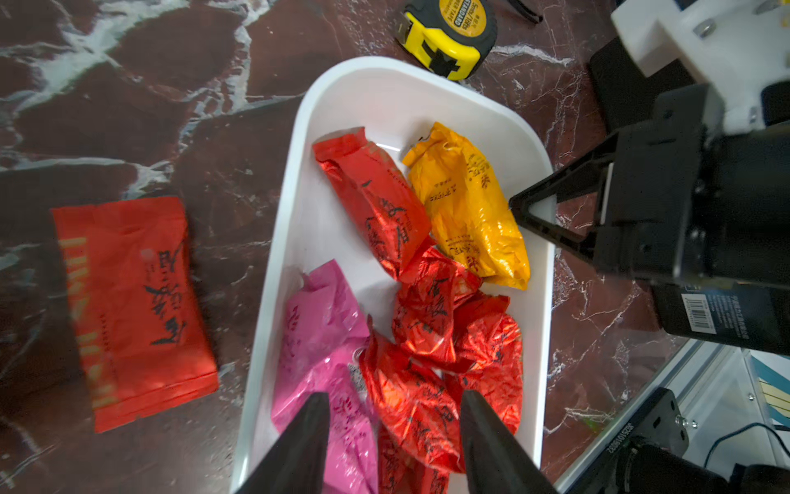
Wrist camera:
Find the gripper displacement, left-right and up-down in the camera view, that aligns it with the yellow bag at (451, 175). (in cm) A rough figure will do. Digits only. Positive means right and up.
Answer: (4, 4)
Right or left: which way to slide the gripper toward the pink bag at (327, 332)?
Answer: left
How long is a straight line from the fingertips to the red tea bag at (429, 299), in cm? A rough figure will do. Digits only.
Answer: 8
